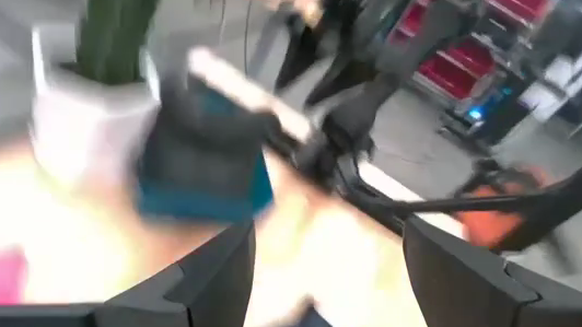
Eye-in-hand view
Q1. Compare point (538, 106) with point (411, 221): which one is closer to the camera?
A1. Point (411, 221)

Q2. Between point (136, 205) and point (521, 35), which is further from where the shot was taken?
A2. Point (521, 35)

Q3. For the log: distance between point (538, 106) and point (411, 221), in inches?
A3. 186 in

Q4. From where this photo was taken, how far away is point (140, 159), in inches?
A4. 20 in

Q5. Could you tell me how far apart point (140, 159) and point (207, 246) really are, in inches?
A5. 18 in

